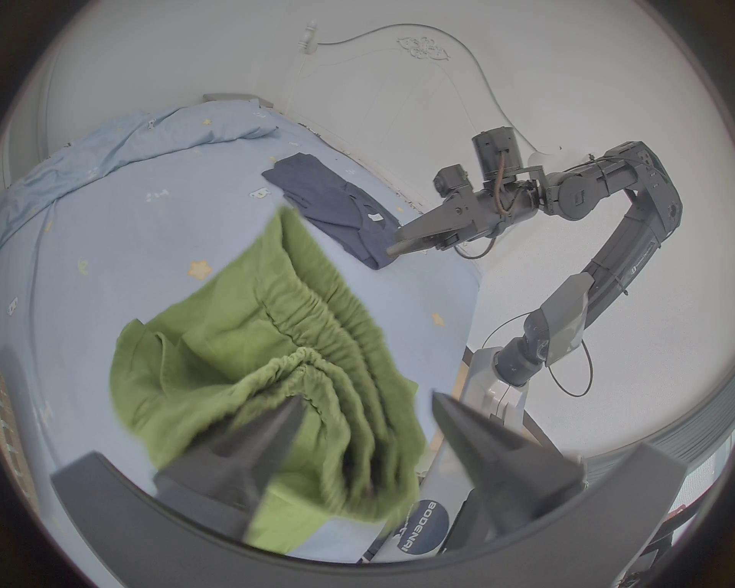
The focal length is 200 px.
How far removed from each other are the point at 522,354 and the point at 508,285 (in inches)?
18.71

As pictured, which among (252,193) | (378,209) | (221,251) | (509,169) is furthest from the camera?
(378,209)

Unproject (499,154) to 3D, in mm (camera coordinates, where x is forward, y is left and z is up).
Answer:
(165, -145, 155)

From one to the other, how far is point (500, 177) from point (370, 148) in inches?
30.00

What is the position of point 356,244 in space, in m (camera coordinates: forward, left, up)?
(0.420, 0.023, 0.109)

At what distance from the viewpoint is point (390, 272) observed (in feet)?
1.41

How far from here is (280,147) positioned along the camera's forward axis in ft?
1.84

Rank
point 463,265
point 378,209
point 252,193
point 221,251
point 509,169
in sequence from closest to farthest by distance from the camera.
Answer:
point 509,169, point 221,251, point 252,193, point 378,209, point 463,265

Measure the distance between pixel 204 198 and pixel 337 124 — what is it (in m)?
0.76

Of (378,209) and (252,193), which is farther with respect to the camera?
(378,209)

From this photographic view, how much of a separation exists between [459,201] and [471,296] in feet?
1.44

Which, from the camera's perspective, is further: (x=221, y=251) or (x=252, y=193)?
(x=252, y=193)

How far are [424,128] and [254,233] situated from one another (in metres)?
0.70

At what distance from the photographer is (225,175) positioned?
0.37m

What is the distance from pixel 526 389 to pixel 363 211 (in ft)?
1.84

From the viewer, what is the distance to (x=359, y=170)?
0.71m

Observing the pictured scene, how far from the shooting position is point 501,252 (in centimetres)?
64.0

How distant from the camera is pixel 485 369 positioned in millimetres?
354

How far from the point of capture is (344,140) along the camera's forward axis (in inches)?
30.33

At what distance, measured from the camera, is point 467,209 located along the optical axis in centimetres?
17.5

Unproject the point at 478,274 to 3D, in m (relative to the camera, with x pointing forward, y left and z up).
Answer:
(0.658, -0.399, 0.073)

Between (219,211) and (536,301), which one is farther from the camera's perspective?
(536,301)

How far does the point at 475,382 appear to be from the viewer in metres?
0.35
